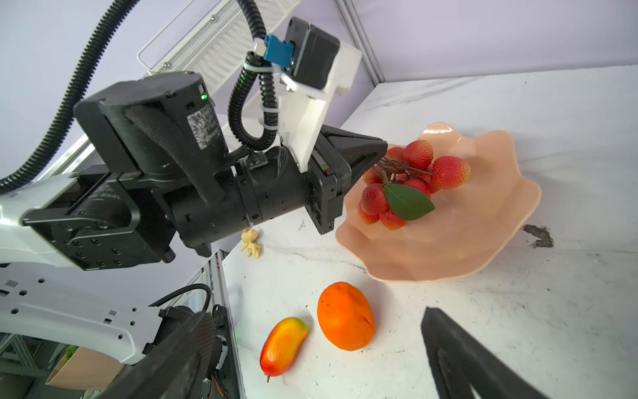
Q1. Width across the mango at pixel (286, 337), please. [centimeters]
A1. approximately 4.8 cm

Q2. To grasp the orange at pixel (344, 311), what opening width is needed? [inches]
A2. approximately 2.7 in

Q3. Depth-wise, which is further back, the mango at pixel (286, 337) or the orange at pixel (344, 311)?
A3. the mango

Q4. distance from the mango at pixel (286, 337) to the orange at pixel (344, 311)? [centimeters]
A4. approximately 11.7 cm

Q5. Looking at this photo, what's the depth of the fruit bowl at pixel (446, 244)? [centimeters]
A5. approximately 29.5 cm

